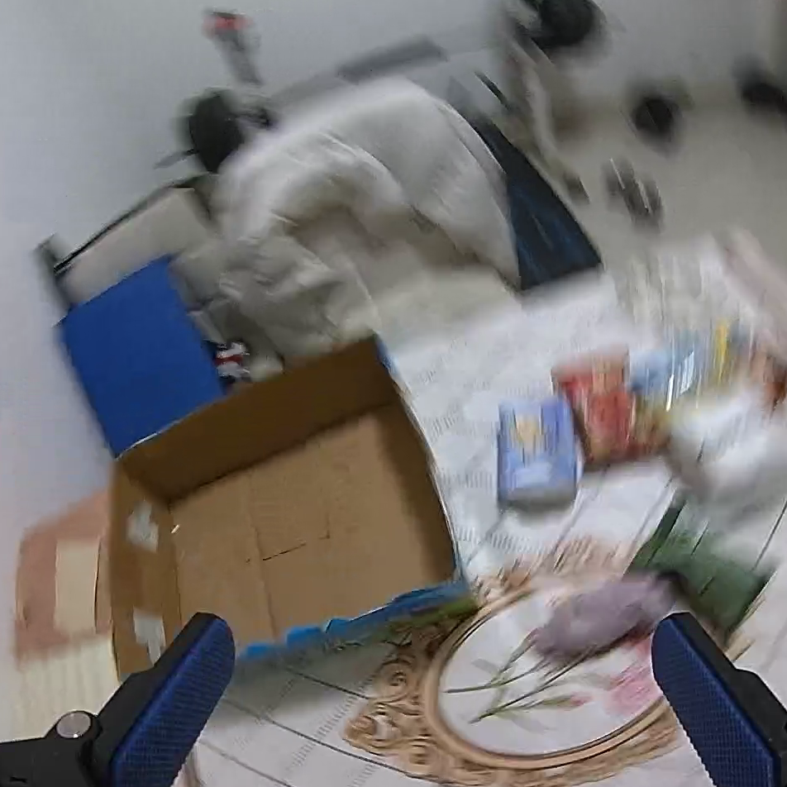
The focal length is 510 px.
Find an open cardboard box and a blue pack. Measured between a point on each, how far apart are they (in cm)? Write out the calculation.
Open cardboard box: at (274, 510), depth ≈ 52.5 cm
Blue pack: at (534, 456), depth ≈ 46.4 cm
Difference across the image ≈ 27.0 cm
Depth difference = 52.5 − 46.4 = 6.1 cm
Total distance = √(difference across the image² + depth difference²) = √(27.0² + 6.1²) = 27.7 cm
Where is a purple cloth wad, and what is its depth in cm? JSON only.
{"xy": [604, 609], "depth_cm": 37.5}
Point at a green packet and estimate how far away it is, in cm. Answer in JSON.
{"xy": [703, 568], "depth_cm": 36.5}
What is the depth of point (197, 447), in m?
0.510
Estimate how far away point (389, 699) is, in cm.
42.1
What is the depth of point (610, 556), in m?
0.432
